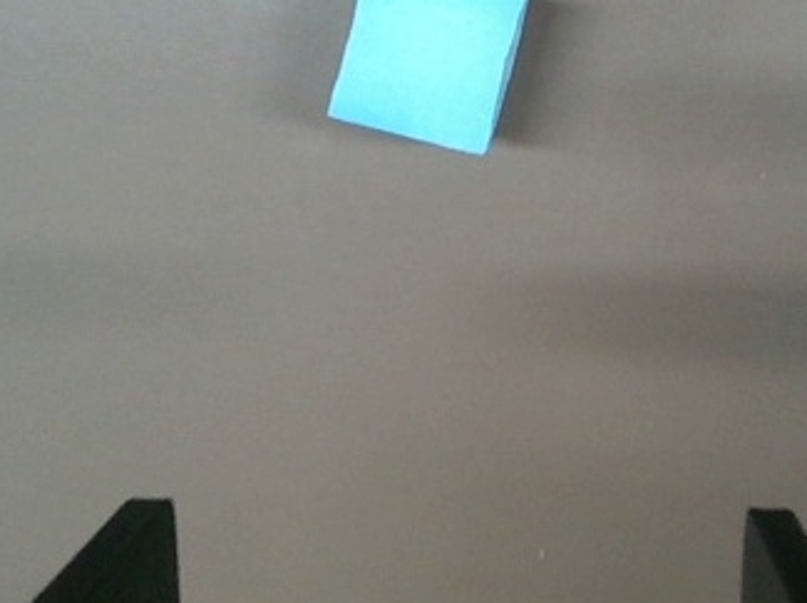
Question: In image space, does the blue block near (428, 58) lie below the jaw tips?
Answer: no

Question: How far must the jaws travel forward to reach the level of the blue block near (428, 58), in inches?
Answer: 7.0 in

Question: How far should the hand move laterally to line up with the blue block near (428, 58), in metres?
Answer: 0.022 m left

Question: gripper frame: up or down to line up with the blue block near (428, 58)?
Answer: up

